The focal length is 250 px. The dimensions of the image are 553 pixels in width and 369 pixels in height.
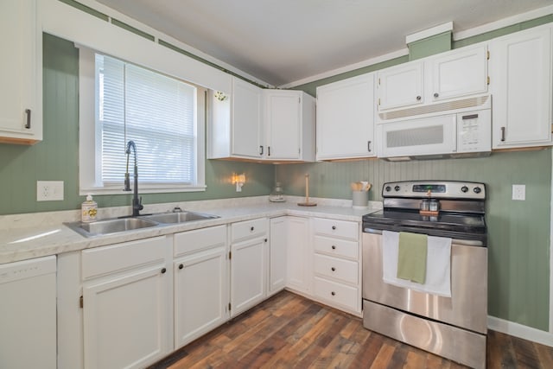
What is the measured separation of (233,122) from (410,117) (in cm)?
167

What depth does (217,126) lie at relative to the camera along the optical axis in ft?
8.62

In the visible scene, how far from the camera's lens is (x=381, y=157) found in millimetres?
2396

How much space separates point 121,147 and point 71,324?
1.33m

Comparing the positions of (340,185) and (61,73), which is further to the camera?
(340,185)

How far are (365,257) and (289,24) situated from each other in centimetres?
211

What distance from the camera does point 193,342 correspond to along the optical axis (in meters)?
1.88

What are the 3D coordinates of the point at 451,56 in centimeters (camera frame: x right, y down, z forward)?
(142, -104, 201)

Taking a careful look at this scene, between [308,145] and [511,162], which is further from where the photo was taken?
[308,145]

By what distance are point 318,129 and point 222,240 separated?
5.47 ft

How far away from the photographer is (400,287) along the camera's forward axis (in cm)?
192

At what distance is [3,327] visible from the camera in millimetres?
1050

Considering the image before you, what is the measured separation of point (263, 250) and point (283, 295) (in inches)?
25.6

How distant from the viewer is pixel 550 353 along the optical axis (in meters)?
1.82

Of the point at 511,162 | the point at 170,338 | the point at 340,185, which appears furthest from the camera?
the point at 340,185

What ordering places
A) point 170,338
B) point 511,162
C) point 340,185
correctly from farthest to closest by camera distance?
point 340,185, point 511,162, point 170,338

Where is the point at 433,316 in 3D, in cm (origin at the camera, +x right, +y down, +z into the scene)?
(114, 96, 180)

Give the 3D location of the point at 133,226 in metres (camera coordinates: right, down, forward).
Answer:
(-1.13, 0.33, 1.95)

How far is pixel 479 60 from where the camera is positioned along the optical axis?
75.1 inches

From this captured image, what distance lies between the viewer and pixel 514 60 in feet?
5.90

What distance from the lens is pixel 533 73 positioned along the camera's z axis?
5.72ft

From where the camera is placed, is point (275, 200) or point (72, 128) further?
point (275, 200)

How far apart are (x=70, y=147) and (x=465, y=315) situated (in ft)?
9.85
